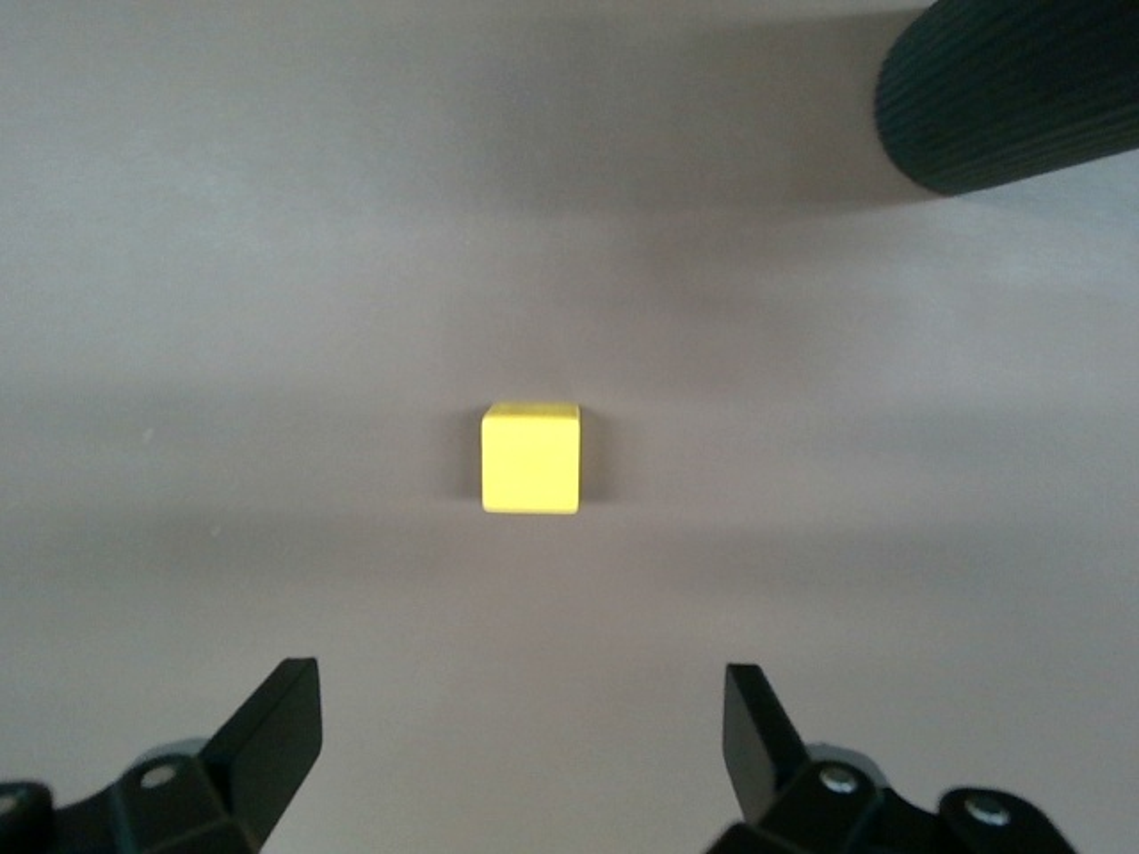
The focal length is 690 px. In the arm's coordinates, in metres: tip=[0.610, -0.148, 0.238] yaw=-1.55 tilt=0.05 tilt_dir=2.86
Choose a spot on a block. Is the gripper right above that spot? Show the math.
Block: pixel (531, 458)
Where the gripper would land: (554, 485)
Offset right in the picture ≈ -0.012 m
Offset up in the picture ≈ 0.014 m
Picture right, in the arm's axes = (cos(yaw), sin(yaw)) = (cos(-1.55), sin(-1.55)) = (0.021, -1.000)
Picture up, in the arm's axes = (-sin(yaw), cos(yaw)) = (1.000, 0.021)
Move = offset right × picture right + offset up × picture up = -0.012 × (0.021, -1.000) + 0.014 × (1.000, 0.021) = (0.014, 0.012) m
Target = tip + move = (0.610, -0.148) + (0.014, 0.012) = (0.624, -0.136) m
Distance to move = √(0.014² + 0.012²) = 0.018 m
Lined up (within 0.02 m)? 0.018 < 0.02, so yes
